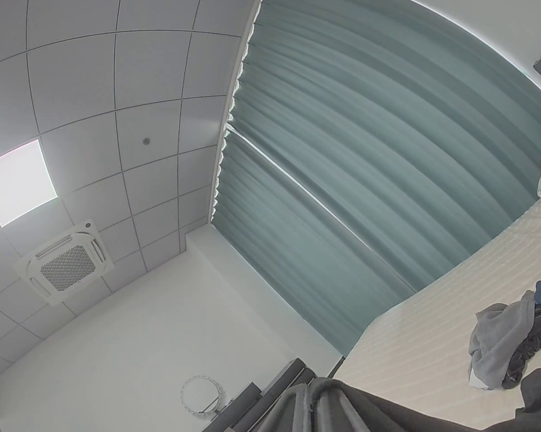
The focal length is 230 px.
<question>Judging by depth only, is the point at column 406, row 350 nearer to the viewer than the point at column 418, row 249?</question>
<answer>yes</answer>
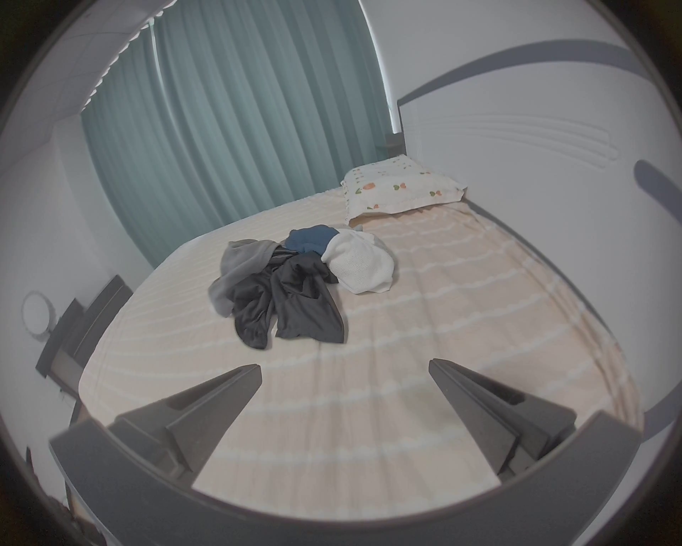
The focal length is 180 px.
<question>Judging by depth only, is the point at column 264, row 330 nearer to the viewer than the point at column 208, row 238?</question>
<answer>yes</answer>
